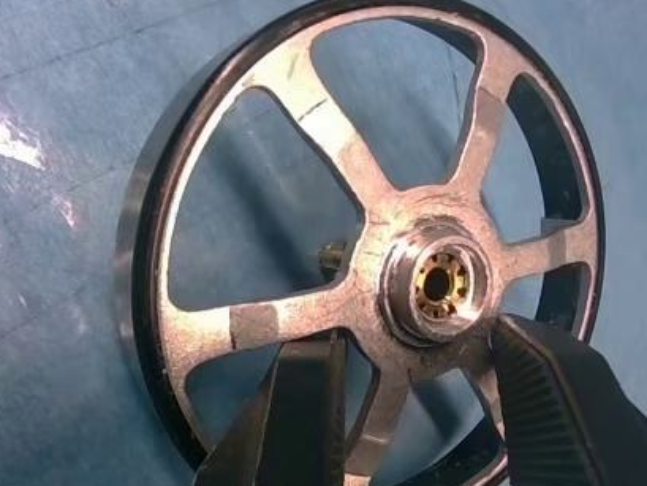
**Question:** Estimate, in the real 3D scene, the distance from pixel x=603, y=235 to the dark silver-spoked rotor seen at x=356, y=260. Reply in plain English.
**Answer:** The distance from pixel x=603, y=235 to the dark silver-spoked rotor seen at x=356, y=260 is 5.3 centimeters.

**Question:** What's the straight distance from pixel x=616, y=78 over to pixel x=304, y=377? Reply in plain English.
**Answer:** The estimated distance from pixel x=304, y=377 to pixel x=616, y=78 is 17.7 centimeters.

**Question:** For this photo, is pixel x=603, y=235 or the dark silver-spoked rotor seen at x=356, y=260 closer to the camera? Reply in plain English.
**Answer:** From the camera's viewpoint, the closer of pixel x=603, y=235 and the dark silver-spoked rotor seen at x=356, y=260 is the dark silver-spoked rotor seen at x=356, y=260.

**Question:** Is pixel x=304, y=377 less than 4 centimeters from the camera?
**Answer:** no

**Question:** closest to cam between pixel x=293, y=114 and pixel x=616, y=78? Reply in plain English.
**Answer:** In the depth comparison of pixel x=293, y=114 and pixel x=616, y=78, the closer one is pixel x=293, y=114.

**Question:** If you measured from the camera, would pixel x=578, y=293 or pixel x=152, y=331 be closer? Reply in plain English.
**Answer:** Depth-wise, of pixel x=578, y=293 and pixel x=152, y=331, the nearer is pixel x=152, y=331.

